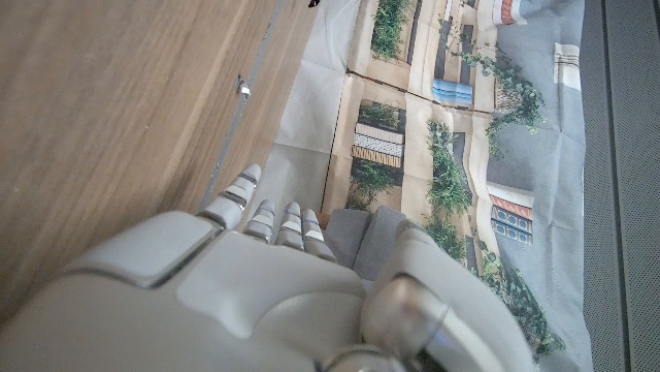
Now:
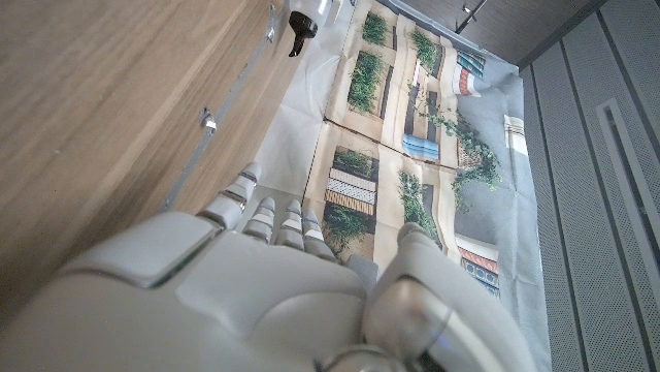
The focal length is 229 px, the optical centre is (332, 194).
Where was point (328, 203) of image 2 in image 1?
[355, 158]
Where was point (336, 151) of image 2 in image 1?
[361, 104]
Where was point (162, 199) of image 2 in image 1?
[214, 163]
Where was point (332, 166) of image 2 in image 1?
[357, 121]
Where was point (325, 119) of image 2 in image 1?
[348, 71]
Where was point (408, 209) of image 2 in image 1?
[437, 159]
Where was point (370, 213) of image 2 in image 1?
[397, 166]
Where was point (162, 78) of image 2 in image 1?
[205, 52]
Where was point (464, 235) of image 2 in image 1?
[497, 182]
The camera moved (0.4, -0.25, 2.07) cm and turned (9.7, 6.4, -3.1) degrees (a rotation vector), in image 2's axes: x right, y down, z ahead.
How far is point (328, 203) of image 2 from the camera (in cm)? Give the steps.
Same point in image 1: (355, 158)
Lens distortion: small
Corrected for the turn = (355, 158) rotated by (-9.7, -6.4, 3.1) degrees = (330, 198)
Disparity in y = 198 - 203 = -5 px, too small to triangulate
Depth by eye ≈ 53.0 cm
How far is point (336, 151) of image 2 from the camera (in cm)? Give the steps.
Same point in image 1: (361, 104)
Lens distortion: small, but non-square pixels can throw off triangulation
Depth by eye ≈ 61.1 cm
